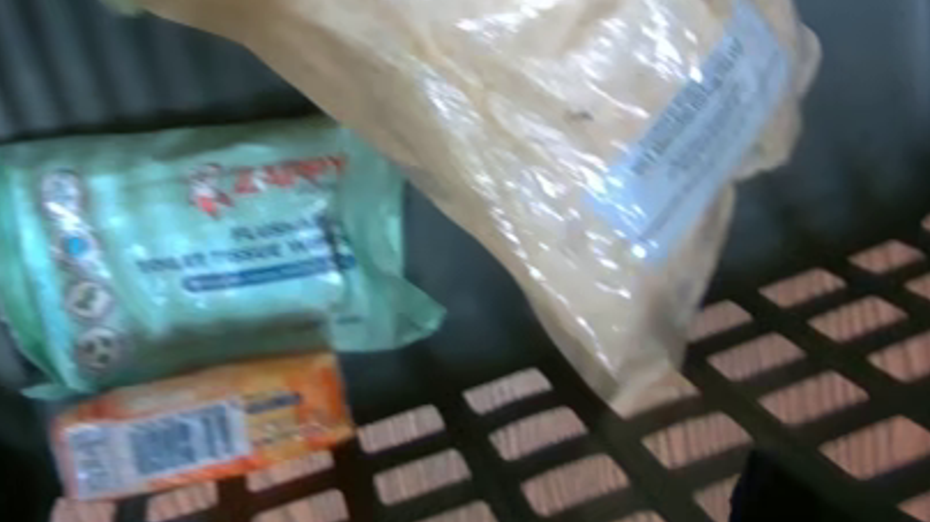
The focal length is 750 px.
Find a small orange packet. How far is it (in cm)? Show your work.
Position in the image: (206, 426)
Endpoints: (58, 459), (340, 395)
Size in pixels = √((340 − 58)² + (459 − 395)²) = 289 px
True size ≈ 7.4 cm
Depth = focal length × true size / size in pixels = 750 × 7.4 / 289 = 19.2 cm
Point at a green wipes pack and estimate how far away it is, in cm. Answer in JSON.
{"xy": [196, 244], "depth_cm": 21.3}
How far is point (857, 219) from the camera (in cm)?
27.3
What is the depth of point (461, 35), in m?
0.194
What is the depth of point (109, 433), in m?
0.190
